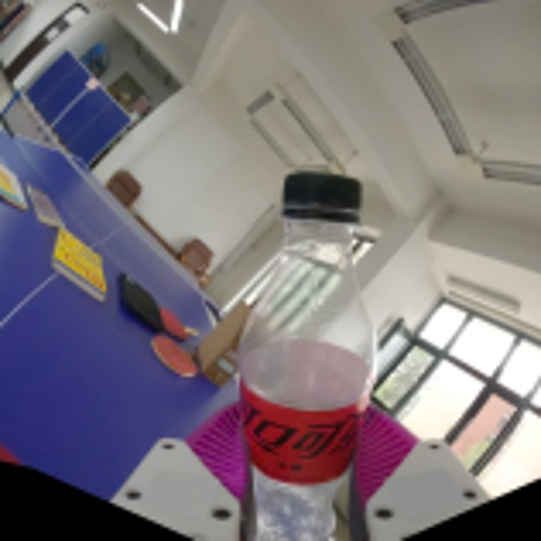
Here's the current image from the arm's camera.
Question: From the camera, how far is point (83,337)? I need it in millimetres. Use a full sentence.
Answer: In this image, the depth of point (83,337) is roughly 512 millimetres.

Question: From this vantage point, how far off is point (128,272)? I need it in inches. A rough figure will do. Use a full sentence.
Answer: Point (128,272) appears at a camera distance of 44 inches.

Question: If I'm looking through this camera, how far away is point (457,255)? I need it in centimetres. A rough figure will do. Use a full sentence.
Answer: From where the picture was taken, point (457,255) is about 322 centimetres away.

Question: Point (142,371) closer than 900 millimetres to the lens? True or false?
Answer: True

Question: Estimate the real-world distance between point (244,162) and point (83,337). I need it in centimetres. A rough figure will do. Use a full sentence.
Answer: Point (244,162) and point (83,337) sit about 642 centimetres from each other.

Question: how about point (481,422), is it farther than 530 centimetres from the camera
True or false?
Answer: False

